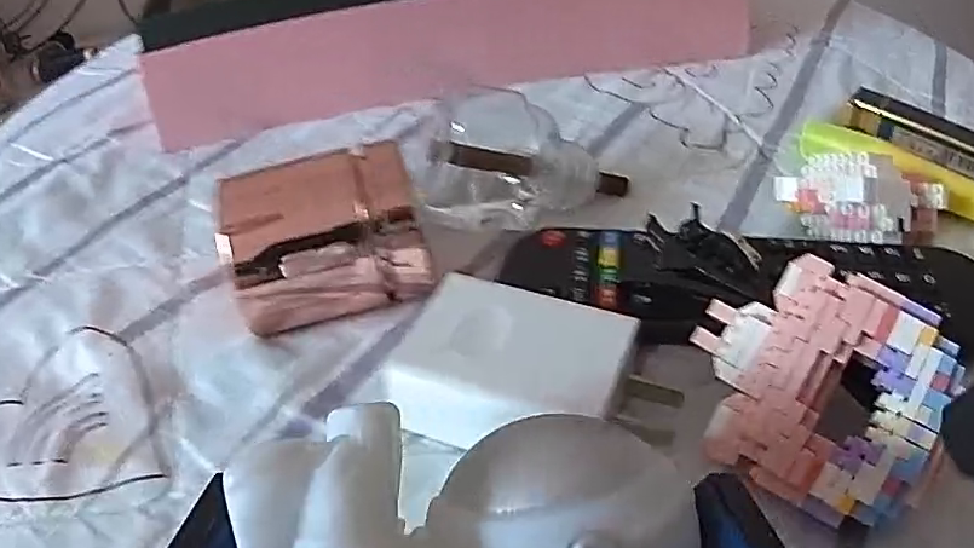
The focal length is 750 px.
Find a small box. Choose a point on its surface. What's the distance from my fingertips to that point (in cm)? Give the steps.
Where the fingertips would meet: pixel (467, 484), depth ≈ 13.1 cm
Small box: pixel (321, 238), depth ≈ 18.9 cm
Forward = object depth - fingertip depth = 18.9 - 13.1 = 5.8 cm
Right of the fingertips ≈ -3.8 cm
Down from the fingertips ≈ -4.8 cm
Straight-line distance = √(forward² + right² + down²) = √(5.8² + (-3.8)² + (-4.8)²) = 8.4 cm
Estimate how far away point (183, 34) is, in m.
0.274
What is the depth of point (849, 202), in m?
0.199
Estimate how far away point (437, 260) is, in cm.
22.7
